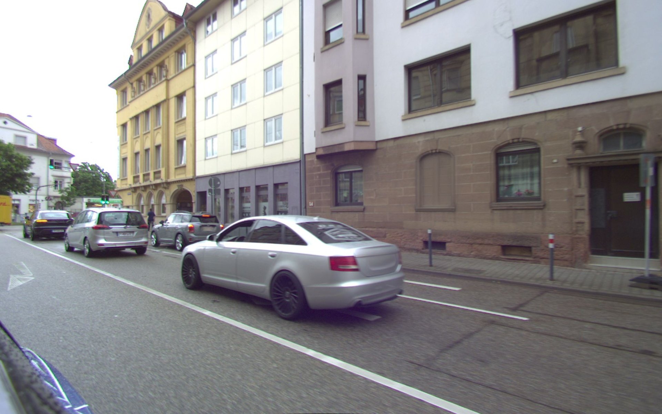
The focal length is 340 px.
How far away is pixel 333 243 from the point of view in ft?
14.9

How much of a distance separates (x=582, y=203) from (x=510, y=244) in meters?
2.02

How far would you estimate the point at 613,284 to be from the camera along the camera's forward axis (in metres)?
7.11

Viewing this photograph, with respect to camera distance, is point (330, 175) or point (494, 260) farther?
point (330, 175)

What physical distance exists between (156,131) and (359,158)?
20289 millimetres

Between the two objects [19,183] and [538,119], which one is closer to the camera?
[538,119]

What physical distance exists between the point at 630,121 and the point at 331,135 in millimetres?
9033

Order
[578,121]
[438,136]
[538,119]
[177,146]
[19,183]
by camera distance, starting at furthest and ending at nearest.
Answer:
1. [19,183]
2. [177,146]
3. [438,136]
4. [538,119]
5. [578,121]

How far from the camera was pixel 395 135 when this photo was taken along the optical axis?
12587mm

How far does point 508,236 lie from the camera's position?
32.9 ft

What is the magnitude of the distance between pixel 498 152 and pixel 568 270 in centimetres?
376

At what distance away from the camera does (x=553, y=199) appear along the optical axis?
366 inches

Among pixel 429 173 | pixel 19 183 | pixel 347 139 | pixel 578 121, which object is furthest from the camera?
pixel 19 183

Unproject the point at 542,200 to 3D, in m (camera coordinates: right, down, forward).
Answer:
(5.97, -0.13, 9.49)

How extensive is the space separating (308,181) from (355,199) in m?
2.48

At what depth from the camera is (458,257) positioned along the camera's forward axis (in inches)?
429

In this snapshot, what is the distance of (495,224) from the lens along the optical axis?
1029 centimetres

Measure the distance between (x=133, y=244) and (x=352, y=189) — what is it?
8.25m

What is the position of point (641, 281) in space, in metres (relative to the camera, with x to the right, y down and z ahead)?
(6.66, 1.55, 7.25)

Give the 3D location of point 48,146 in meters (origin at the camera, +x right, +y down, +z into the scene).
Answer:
(-47.07, -9.73, 58.37)

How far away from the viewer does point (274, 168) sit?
17.3 metres

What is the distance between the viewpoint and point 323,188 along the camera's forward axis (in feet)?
49.6

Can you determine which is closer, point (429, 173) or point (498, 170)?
point (498, 170)
